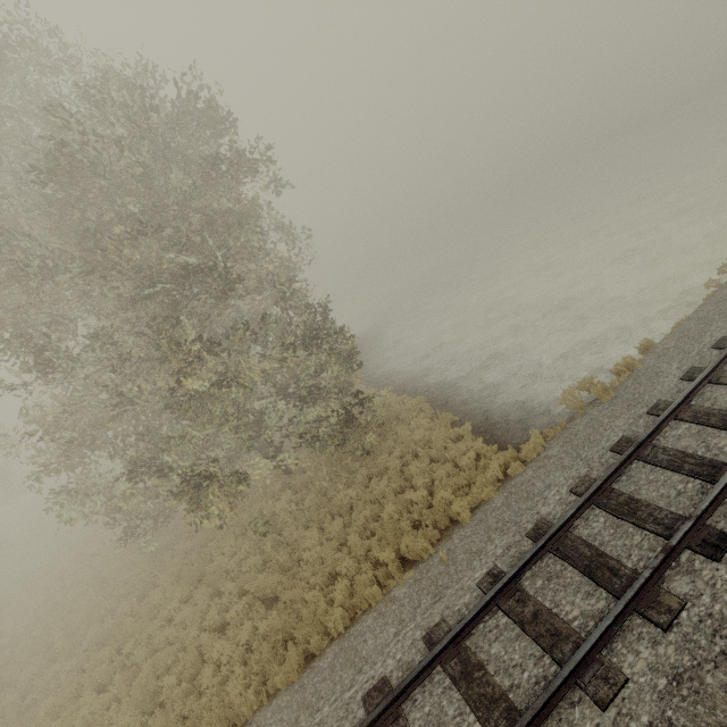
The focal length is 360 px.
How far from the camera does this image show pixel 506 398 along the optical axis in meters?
13.3

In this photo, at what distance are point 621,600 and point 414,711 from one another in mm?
3687

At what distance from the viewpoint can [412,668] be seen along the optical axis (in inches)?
250

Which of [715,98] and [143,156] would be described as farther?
[715,98]

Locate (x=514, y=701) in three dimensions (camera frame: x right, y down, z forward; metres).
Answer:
(2.19, 4.92, 5.30)

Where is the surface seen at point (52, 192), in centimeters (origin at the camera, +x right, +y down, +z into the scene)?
(-767, -422, 898)

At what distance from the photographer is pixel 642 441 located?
7.68 meters

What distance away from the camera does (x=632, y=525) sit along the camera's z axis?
6.56 metres

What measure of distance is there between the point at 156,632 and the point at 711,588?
1354cm

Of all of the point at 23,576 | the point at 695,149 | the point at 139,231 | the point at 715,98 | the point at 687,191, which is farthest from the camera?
the point at 715,98

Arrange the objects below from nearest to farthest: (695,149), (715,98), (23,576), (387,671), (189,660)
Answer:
(387,671) < (189,660) < (23,576) < (695,149) < (715,98)

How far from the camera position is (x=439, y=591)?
749 centimetres

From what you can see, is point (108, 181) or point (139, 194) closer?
point (108, 181)

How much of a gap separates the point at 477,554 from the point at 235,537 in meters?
10.1

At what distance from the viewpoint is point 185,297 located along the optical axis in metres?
9.03

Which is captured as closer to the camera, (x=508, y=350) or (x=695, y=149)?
(x=508, y=350)

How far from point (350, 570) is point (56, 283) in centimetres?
1056

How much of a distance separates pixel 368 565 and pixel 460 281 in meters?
27.0

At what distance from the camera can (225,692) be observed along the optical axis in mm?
8383

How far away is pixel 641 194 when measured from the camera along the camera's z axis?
28.5 m

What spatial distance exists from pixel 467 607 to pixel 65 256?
485 inches

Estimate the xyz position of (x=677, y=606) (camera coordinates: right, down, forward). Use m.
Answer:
(4.53, 3.50, 5.25)

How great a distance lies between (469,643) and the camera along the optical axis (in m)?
6.23
